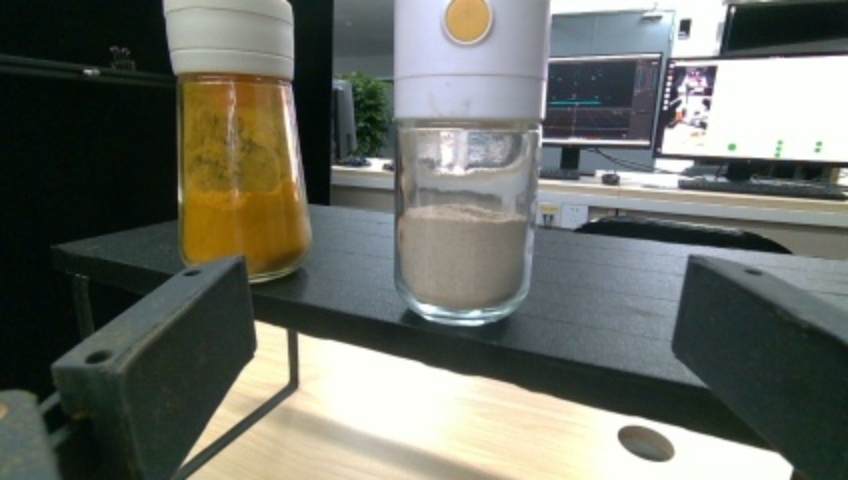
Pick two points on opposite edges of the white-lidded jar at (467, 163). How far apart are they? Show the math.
Actual span ≈ 5.6 cm
Endpoints: (397, 163), (537, 163)
Span in the image = 537 − 397 = 140 px
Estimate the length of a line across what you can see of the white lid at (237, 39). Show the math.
Actual span ≈ 5.8 cm
Endpoints: (169, 39), (293, 39)
Span in the image = 293 − 169 = 124 px
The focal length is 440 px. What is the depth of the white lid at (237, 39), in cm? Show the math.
Depth = focal length × actual span ÷ span in the image = 440 × 5.8 ÷ 124 = 20.6 cm
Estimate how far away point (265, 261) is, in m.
0.22
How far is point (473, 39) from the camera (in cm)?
15.3
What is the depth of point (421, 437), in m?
0.42
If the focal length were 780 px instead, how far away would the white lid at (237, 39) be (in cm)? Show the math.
Depth = focal length × actual span ÷ span in the image = 780 × 5.8 ÷ 124 = 36.5 cm
